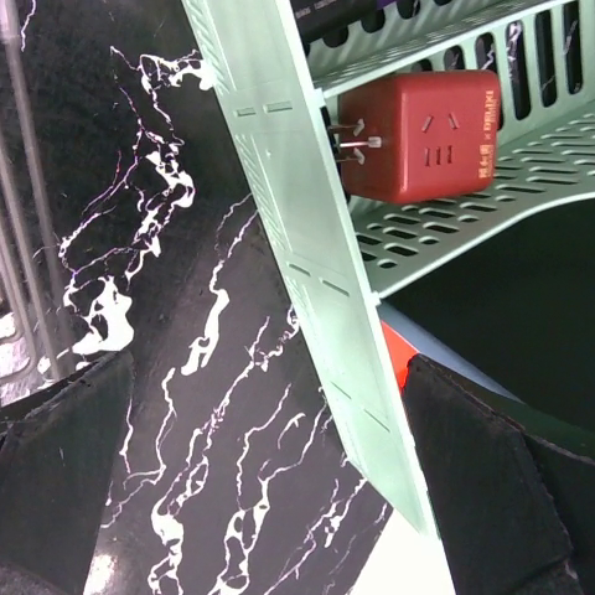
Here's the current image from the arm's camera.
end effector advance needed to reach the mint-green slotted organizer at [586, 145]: 6.0 inches
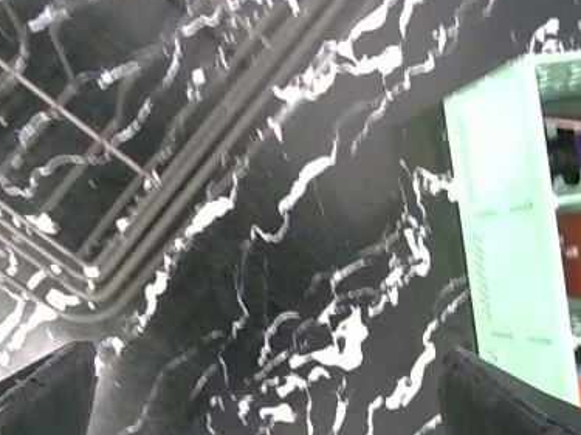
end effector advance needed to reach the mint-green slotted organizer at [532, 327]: 5.3 inches
